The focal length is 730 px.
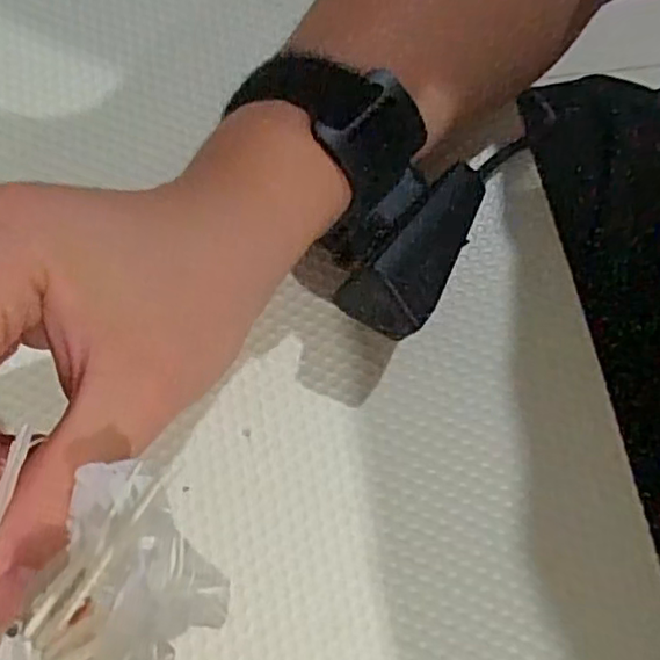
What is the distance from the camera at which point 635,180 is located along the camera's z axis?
1.838 ft

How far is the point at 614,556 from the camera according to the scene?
30.6cm

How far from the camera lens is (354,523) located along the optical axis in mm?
289

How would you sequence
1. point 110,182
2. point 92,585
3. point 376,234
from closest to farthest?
1. point 92,585
2. point 376,234
3. point 110,182

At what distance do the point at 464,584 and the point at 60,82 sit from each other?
26.6 centimetres

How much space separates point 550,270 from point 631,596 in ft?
0.425

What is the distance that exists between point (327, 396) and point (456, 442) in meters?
0.053

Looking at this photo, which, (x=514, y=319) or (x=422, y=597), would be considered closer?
(x=422, y=597)

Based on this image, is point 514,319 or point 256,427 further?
point 514,319

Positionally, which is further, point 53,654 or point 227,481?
point 227,481

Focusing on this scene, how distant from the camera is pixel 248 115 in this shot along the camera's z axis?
241 millimetres

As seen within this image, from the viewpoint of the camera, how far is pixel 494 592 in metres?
0.293

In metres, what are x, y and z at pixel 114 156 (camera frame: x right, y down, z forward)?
(-0.095, -0.077, 0.305)

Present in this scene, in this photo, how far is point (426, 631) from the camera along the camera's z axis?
0.285 m

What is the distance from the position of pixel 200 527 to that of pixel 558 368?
15.9 cm

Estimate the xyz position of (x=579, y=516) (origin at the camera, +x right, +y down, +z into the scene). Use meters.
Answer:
(0.093, 0.070, 0.307)

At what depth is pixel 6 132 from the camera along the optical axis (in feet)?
0.975

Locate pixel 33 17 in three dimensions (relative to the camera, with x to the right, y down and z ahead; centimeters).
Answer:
(-13.7, -14.5, 31.1)

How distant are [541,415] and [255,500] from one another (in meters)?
0.120

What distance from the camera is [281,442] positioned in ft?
0.952

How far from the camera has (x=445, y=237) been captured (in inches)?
10.97

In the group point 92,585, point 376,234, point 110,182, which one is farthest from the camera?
point 110,182

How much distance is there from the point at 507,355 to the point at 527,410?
2.3 cm
